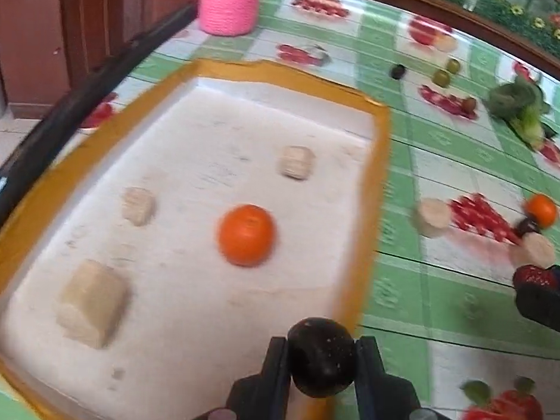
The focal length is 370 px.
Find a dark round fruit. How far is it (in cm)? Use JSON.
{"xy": [320, 349], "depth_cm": 10.9}
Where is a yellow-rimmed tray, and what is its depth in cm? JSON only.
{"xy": [205, 137], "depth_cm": 27.2}
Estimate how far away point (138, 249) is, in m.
0.20
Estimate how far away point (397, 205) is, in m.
0.28
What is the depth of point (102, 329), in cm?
15.3
